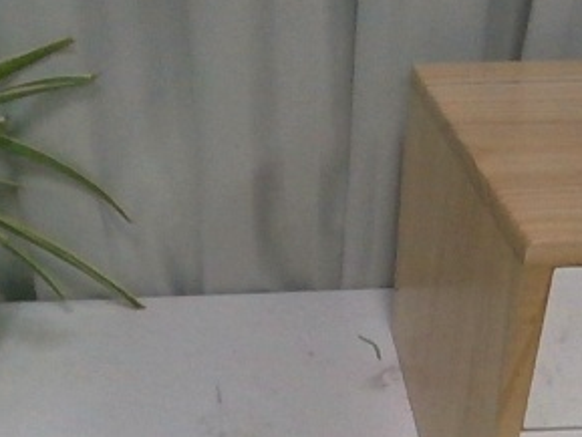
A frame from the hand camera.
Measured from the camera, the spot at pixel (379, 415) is 53.4 cm away.
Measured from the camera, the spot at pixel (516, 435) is 33.7 cm away.
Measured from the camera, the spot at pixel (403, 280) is 57.0 cm away.
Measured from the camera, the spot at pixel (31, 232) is 60.4 cm away.
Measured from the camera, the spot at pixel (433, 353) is 46.8 cm away.
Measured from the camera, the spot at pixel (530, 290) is 30.8 cm away.
